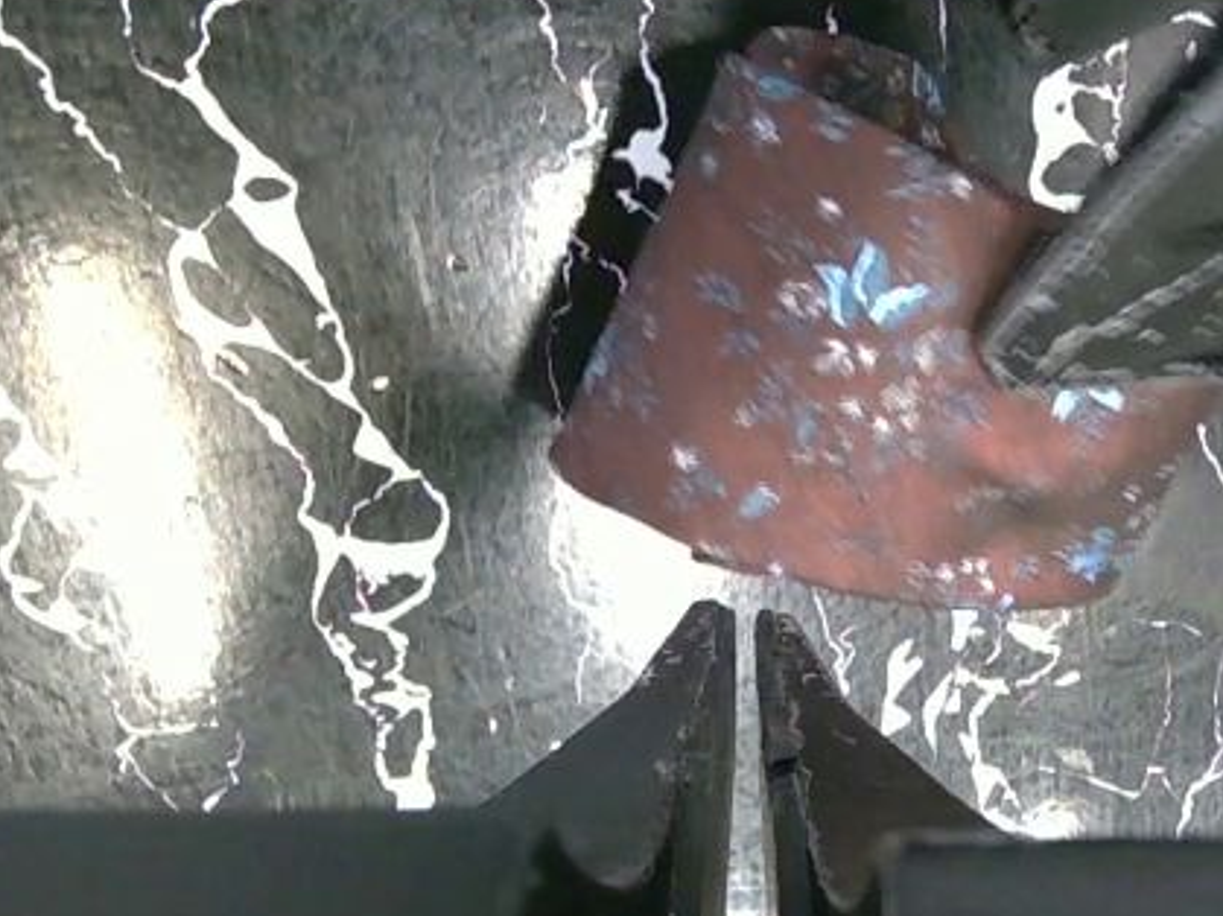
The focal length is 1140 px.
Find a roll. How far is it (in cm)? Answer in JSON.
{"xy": [818, 369], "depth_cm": 16.3}
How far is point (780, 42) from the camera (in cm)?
18.3
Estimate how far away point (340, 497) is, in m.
0.21
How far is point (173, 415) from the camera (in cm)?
19.6
